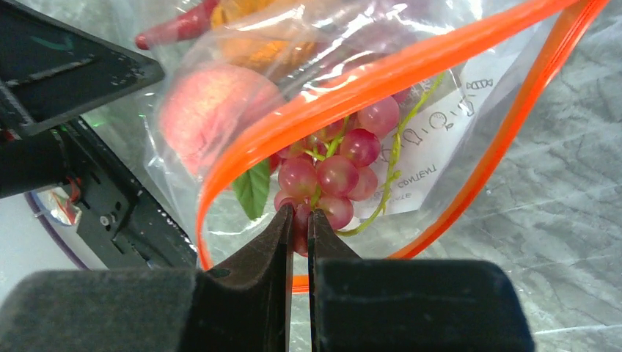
> Would a line sliding down from the top of the photo reach the peach @ (223, 97) before the red chili @ (188, 26)?
No
> Measuring distance in pixels from the image's bottom edge, which of the peach @ (223, 97) or the red chili @ (188, 26) is farther?
The red chili
